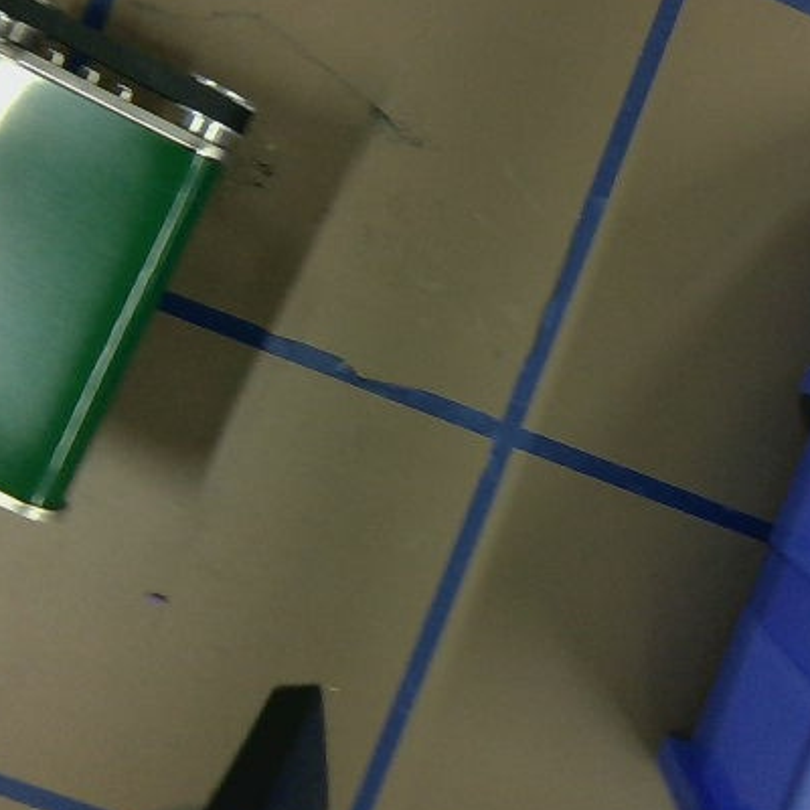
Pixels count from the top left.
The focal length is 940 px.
Determine whether the blue bin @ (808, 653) is within 20 inches of the end-effector fingertips.
a) No b) Yes
b
